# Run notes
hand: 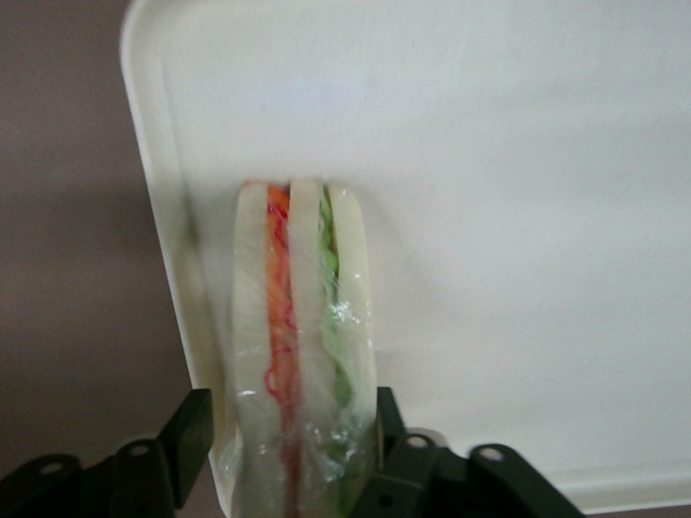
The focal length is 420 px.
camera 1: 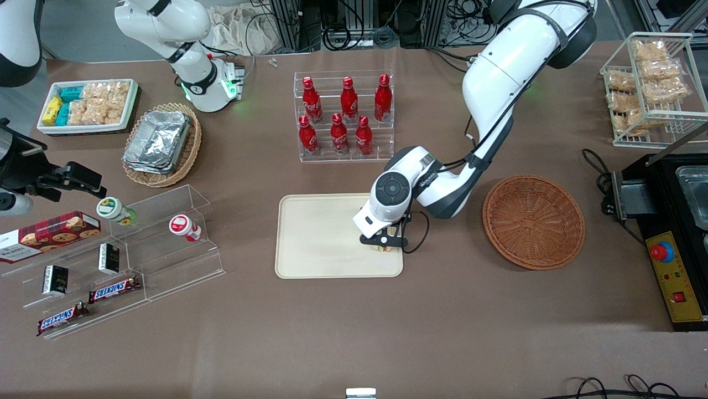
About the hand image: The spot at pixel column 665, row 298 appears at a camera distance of 8.0 in.
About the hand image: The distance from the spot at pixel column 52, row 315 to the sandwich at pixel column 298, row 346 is 5.3 in.
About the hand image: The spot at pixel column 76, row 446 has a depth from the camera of 8.5 in.
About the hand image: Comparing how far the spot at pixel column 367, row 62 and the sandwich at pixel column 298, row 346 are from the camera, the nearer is the sandwich at pixel column 298, row 346.
